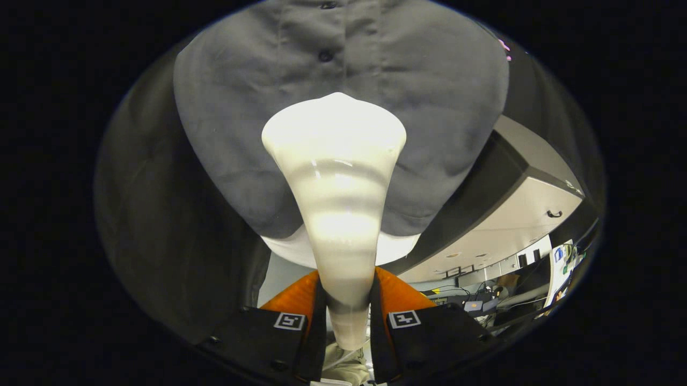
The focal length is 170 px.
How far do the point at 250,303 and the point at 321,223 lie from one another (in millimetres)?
1259

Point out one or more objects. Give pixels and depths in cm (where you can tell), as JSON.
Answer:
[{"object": "buttons", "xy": [326, 55]}, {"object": "shirt", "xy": [241, 107], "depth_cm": 15.8}, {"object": "steamer", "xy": [335, 182], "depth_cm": 10.6}]

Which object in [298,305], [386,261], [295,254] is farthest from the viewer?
[386,261]

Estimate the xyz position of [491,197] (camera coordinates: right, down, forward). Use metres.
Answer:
(0.214, 0.002, 0.190)

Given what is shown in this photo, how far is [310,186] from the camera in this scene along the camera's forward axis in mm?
108

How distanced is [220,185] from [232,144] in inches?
3.02

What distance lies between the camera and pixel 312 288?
0.357ft

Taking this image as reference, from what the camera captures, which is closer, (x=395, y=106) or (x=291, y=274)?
(x=395, y=106)

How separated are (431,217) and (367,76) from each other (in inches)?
10.63

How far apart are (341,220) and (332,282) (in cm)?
5.2

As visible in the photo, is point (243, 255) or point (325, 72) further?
point (243, 255)

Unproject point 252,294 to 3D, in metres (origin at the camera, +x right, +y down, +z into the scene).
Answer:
(-0.660, 0.776, 0.854)

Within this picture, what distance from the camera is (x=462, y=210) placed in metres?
0.255

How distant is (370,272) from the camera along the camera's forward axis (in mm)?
113

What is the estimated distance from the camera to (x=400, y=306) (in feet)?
0.260

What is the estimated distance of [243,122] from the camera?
173 mm

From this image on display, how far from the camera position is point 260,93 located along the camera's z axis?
0.149m

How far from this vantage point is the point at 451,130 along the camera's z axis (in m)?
0.181
